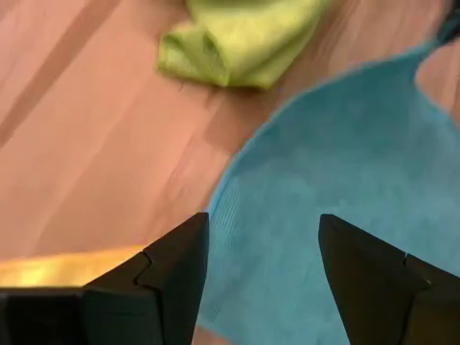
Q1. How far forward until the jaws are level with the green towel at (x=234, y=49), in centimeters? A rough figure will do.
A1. 13cm.

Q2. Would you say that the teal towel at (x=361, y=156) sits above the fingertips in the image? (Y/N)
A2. Y.

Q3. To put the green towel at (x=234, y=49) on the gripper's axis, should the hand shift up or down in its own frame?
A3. Up.

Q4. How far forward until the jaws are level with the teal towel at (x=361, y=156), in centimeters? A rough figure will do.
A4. 17cm.

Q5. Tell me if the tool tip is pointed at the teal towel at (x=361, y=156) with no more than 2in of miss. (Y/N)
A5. N.

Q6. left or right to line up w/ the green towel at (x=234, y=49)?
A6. Left.

